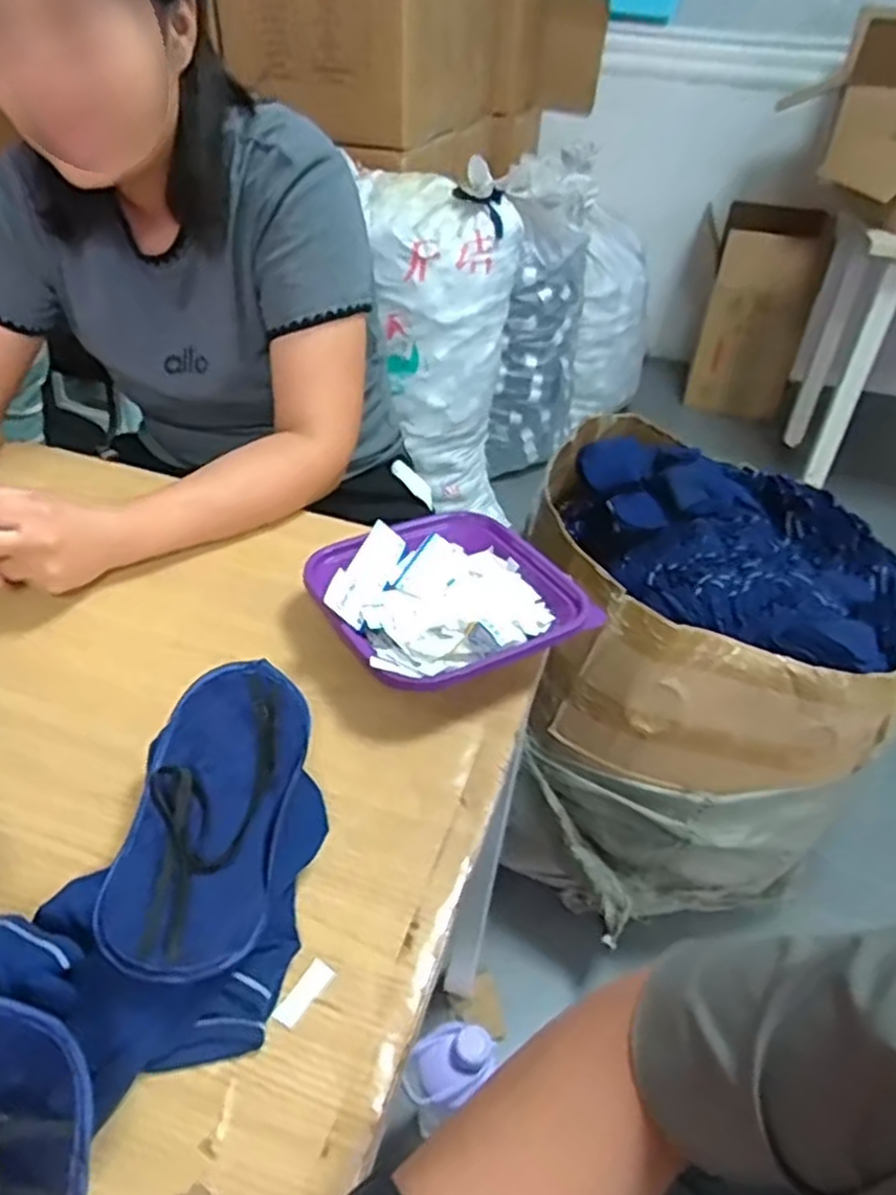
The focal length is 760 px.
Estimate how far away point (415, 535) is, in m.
0.582
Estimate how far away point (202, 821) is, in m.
0.402
